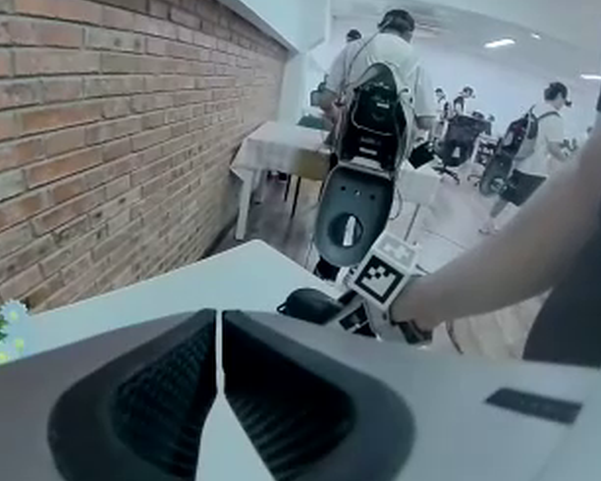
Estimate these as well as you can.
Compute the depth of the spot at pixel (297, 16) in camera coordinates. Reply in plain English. The camera's distance to the spot at pixel (297, 16) comes out to 2.05 meters.
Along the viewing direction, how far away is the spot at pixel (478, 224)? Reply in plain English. In camera coordinates, the spot at pixel (478, 224) has a depth of 3.63 meters.
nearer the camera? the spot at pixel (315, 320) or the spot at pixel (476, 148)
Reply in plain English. Between the spot at pixel (315, 320) and the spot at pixel (476, 148), the one closer to the camera is the spot at pixel (315, 320).
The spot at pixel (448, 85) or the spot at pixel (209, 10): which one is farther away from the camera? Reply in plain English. Comparing the spot at pixel (209, 10) and the spot at pixel (448, 85), the more distant object is the spot at pixel (448, 85).
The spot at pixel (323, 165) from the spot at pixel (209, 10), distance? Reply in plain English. A straight line from the spot at pixel (323, 165) to the spot at pixel (209, 10) would be 1.06 meters long.
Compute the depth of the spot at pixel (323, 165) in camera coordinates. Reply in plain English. The spot at pixel (323, 165) has a depth from the camera of 1.75 meters.
